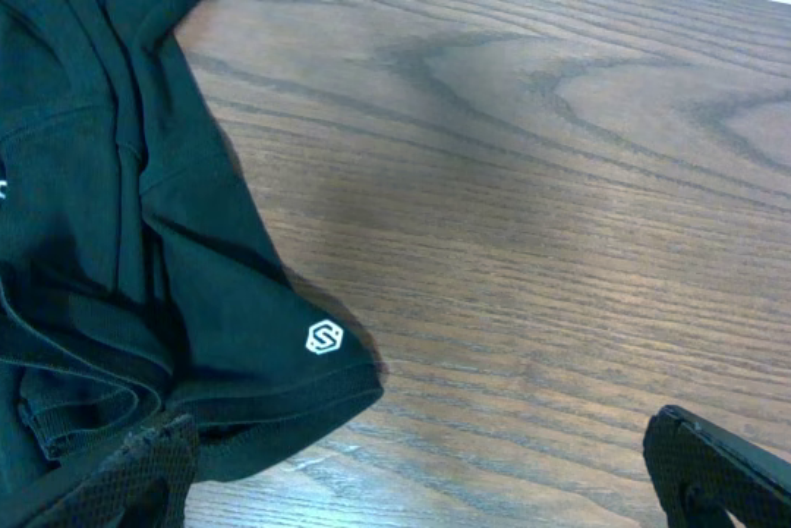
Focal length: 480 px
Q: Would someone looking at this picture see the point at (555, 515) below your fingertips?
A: Yes.
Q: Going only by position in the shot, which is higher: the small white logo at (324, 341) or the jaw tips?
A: In the shot, the small white logo at (324, 341) appears higher than the jaw tips.
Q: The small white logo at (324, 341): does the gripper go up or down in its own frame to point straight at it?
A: It's down.
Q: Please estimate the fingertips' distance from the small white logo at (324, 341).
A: Distance from the fingertips to the small white logo at (324, 341): 15.2 cm.
